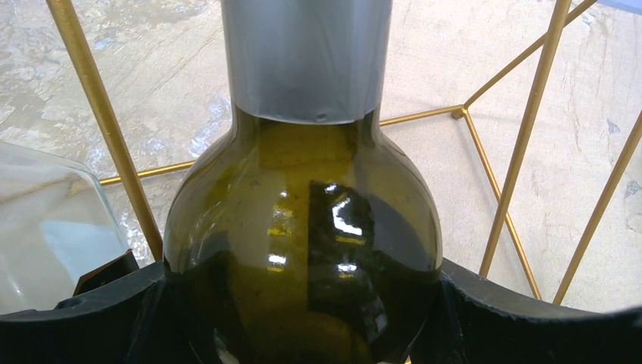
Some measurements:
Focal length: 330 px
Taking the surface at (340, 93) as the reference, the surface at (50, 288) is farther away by 13.3 cm.
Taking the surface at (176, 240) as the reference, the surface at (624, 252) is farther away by 23.7 cm.
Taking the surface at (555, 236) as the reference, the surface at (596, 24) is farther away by 9.7 cm.
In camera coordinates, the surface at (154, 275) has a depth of 9.3 cm.
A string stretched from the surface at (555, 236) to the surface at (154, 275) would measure 34.3 cm.
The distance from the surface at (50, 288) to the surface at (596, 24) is 61.4 cm.
